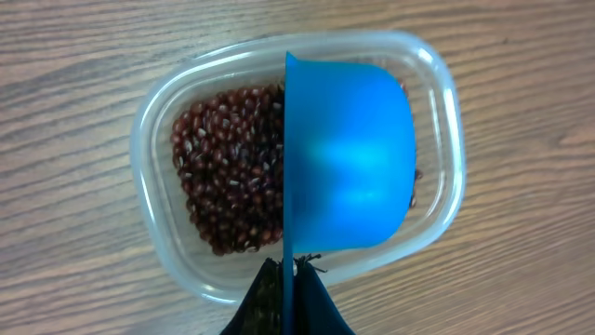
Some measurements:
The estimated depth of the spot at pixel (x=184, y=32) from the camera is 18.7 centimeters.
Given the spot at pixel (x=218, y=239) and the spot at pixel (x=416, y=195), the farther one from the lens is the spot at pixel (x=416, y=195).
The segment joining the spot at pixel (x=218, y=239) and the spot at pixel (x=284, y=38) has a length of 13.5 centimeters.
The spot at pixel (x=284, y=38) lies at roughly 20.1 centimeters from the camera.
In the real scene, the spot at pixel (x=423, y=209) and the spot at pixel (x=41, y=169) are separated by 26.4 centimeters, point to point.
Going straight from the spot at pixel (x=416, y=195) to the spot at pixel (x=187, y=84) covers 18.7 centimeters.
